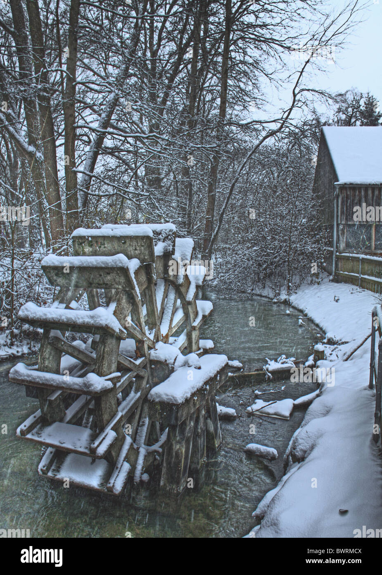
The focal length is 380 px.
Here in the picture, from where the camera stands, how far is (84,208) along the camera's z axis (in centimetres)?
938

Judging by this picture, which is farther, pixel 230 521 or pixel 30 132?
pixel 30 132

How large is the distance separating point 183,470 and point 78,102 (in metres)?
9.19

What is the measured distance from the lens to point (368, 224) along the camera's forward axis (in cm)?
1577

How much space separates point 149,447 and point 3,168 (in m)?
17.2

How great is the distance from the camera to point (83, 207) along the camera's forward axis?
33.1ft

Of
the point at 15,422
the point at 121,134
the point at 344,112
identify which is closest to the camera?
the point at 15,422

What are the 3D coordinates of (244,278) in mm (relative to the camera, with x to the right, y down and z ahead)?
(2389, -414, 17047)

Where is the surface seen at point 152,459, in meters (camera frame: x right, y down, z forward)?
(-0.43, 1.91, 4.25)

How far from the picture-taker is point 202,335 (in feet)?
33.5

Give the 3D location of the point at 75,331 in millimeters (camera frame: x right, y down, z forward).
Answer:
(-1114, 424, 3689)

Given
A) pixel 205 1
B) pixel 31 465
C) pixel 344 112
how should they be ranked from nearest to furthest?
pixel 31 465
pixel 205 1
pixel 344 112

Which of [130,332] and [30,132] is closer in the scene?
[130,332]

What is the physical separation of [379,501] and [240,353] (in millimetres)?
5829

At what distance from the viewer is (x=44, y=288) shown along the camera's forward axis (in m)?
8.72

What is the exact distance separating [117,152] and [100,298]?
13.2 feet

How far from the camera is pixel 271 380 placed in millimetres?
7129

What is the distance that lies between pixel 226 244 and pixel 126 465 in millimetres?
16118

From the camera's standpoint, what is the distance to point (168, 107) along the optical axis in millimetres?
10164

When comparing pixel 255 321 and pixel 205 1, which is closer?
pixel 255 321

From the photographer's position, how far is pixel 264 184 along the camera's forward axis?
18078 mm

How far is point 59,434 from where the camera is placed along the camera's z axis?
3734 mm

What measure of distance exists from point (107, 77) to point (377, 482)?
9.92 metres
